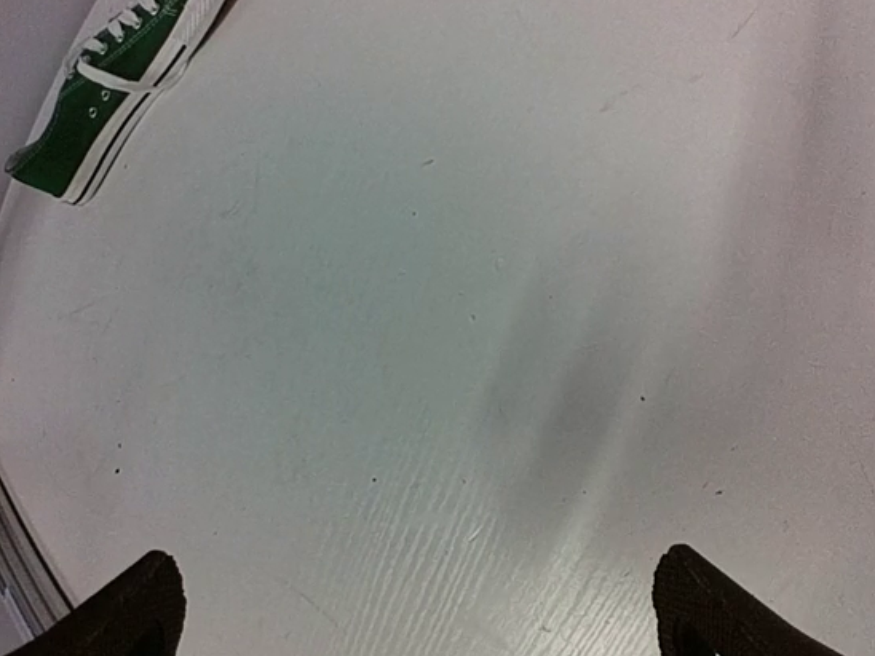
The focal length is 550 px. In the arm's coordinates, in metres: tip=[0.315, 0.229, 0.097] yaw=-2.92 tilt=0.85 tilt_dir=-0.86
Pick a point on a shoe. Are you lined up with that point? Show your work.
Shoe: pixel (120, 67)
Spot straight below the gripper: (562, 519)
Offset right in the image: about -0.288 m
Offset up in the image: about 0.292 m
Image right, in the arm's axes = (cos(yaw), sin(yaw)) = (cos(-2.92), sin(-2.92)) = (-0.976, -0.220)
Image up, in the arm's axes = (-sin(yaw), cos(yaw)) = (0.220, -0.976)
Move = offset right * image right + offset up * image up = -0.288 * (-0.976, -0.220) + 0.292 * (0.220, -0.976) = (0.345, -0.222) m
Goal = tip + move = (0.315, 0.229) + (0.345, -0.222) = (0.660, 0.007) m
Distance to move = sqrt(0.345^2 + (-0.222)^2) = 0.410 m
Lined up (within 0.02 m)? 0.410 >= 0.02, so no
